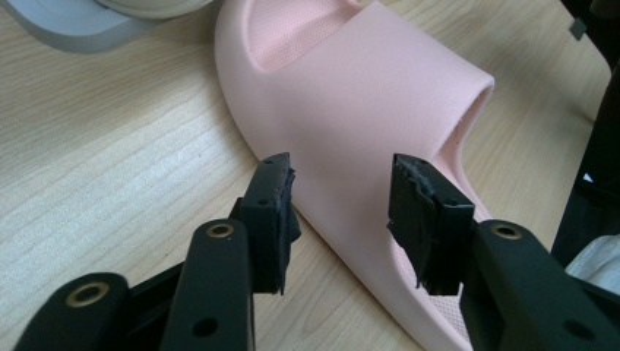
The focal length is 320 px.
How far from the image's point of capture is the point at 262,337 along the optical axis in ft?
0.48

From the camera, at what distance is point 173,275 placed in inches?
2.76

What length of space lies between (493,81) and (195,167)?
0.14m

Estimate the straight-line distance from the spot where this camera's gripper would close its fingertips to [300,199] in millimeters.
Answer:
52

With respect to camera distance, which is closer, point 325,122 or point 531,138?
point 325,122

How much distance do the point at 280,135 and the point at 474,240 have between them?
0.10 m

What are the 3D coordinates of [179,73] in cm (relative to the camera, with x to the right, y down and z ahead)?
(-6.9, -5.4, 16.7)

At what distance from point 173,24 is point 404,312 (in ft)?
0.65

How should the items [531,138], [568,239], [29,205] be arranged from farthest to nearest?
[531,138] > [568,239] > [29,205]

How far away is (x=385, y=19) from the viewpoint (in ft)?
0.50

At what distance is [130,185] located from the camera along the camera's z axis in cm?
14.2

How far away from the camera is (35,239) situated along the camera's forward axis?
0.12 m

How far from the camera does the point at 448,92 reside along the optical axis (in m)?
0.13

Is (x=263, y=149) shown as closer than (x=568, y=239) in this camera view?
Yes

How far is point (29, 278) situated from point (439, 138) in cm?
16.4

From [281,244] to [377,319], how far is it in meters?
0.12

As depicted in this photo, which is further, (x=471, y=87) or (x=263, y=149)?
(x=263, y=149)

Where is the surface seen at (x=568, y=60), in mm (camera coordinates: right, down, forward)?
(315, -140, 384)

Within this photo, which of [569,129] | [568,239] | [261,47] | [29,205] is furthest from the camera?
[569,129]

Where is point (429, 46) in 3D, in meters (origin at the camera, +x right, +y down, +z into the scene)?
(0.055, -0.060, 0.146)

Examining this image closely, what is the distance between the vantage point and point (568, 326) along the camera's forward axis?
0.05m

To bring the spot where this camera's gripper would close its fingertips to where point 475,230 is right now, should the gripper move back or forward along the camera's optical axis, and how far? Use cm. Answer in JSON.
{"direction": "back", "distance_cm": 3.8}

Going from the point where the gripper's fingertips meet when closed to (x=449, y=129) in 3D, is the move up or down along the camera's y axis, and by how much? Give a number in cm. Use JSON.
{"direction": "up", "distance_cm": 2.0}

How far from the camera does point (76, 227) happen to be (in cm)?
12.9

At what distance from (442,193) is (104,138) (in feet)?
0.47

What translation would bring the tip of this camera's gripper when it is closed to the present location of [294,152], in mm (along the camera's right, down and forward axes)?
(-17, -13, 36)

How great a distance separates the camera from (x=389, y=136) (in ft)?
0.42
